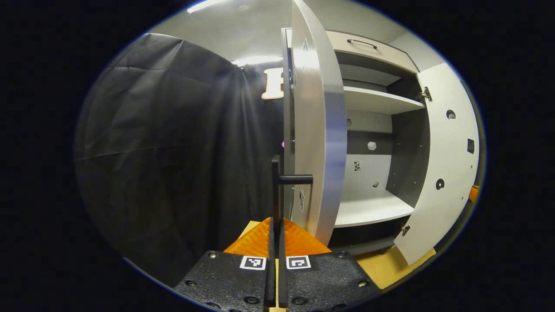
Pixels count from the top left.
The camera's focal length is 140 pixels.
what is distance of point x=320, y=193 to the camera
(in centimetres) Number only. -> 10.0
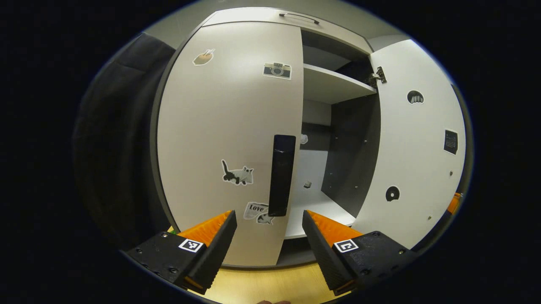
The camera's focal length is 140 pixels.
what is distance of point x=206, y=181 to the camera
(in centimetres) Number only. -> 19.6
